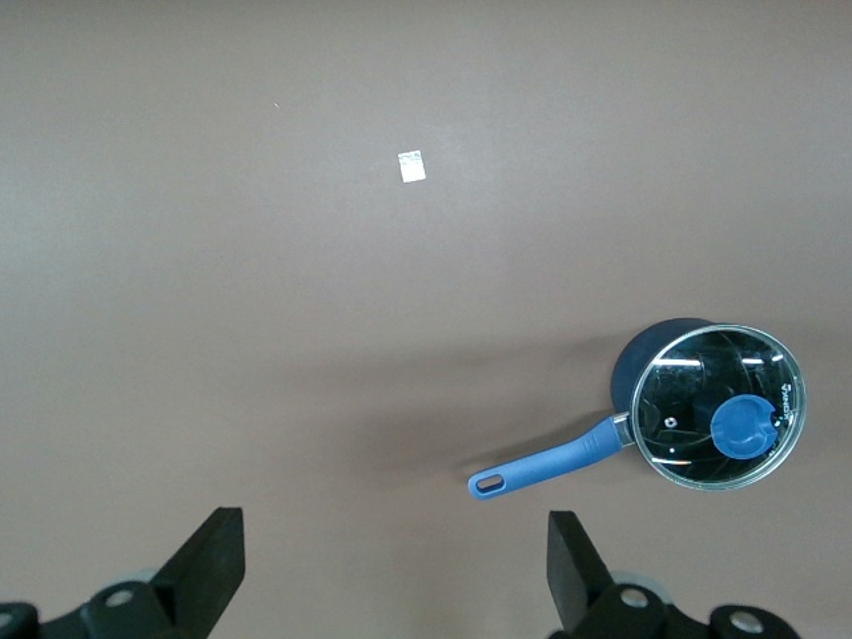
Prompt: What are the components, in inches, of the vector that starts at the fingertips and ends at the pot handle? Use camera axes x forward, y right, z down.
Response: (13.8, 7.4, 2.0)

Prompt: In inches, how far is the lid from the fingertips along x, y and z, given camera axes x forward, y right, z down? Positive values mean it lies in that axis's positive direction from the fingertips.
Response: (11.6, 10.5, 0.8)

